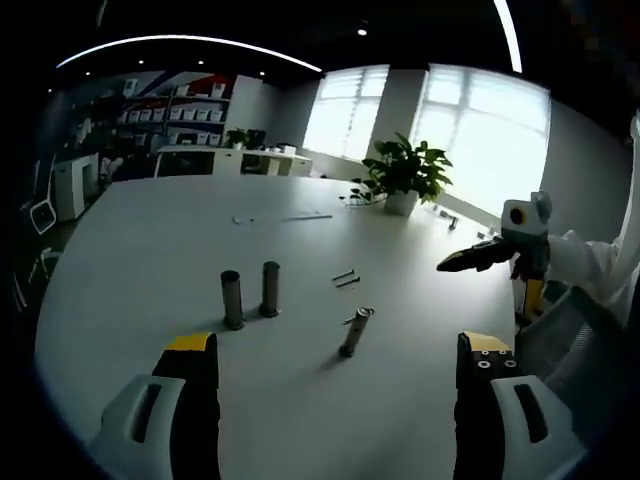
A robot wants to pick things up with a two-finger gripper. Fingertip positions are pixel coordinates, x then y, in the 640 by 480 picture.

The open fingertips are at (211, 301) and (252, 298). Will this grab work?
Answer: Yes

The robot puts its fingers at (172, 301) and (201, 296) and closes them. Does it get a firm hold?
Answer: No

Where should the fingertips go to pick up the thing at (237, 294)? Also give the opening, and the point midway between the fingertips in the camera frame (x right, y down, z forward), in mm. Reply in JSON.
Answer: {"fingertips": [[212, 300], [251, 299]], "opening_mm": 42, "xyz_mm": [-103, 57, 193]}

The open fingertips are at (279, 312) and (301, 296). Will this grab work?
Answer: No

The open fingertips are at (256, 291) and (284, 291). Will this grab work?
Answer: Yes

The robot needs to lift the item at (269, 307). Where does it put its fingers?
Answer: [[259, 297], [280, 281]]

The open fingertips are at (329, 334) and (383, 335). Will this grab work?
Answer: Yes

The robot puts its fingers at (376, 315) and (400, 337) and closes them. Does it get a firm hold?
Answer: No

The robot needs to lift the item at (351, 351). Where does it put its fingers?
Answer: [[336, 335], [376, 330]]

